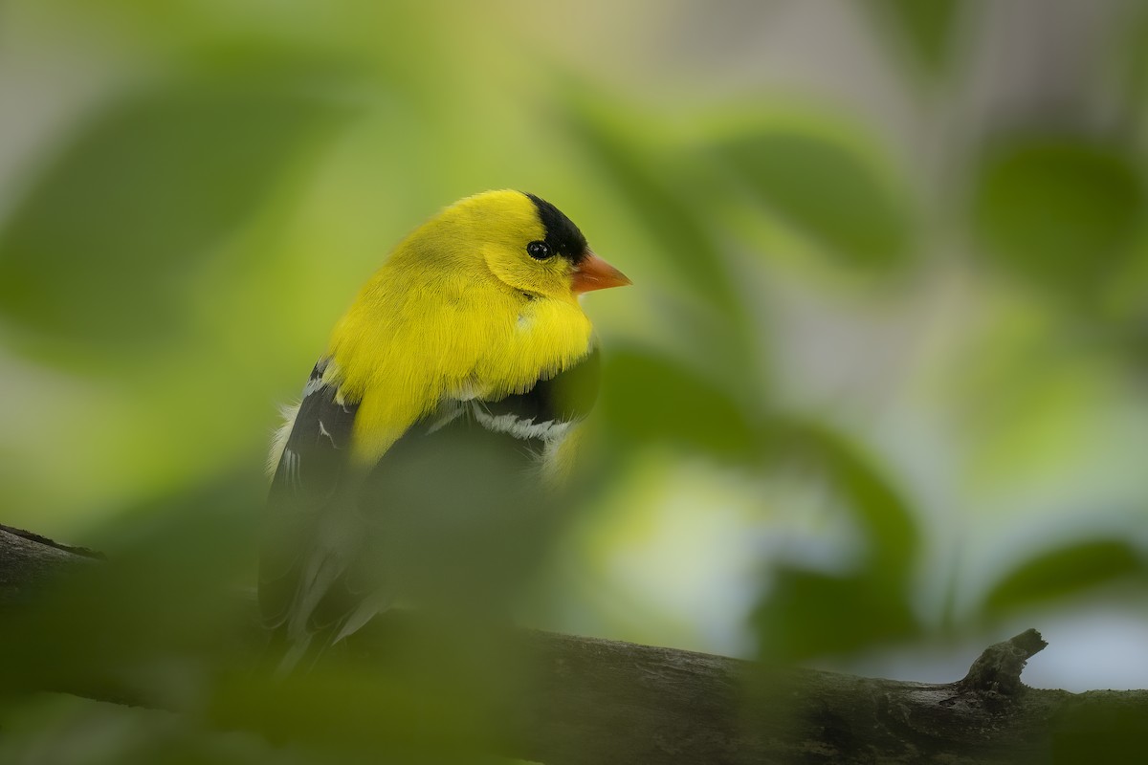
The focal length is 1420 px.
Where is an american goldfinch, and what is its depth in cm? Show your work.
Position in the image: (425, 386)
Edge pixels: (266, 621), (562, 214)
Span in pixels = √((562 - 266)² + (621 - 214)²) = 503 px
Actual span ≈ 9.0 cm
Distance from the camera = focal length · actual span / span in pixels = 1420 · 9.0 / 503 = 25.4 cm
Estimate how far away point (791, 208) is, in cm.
14.0
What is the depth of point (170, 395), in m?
0.13
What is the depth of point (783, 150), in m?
0.14
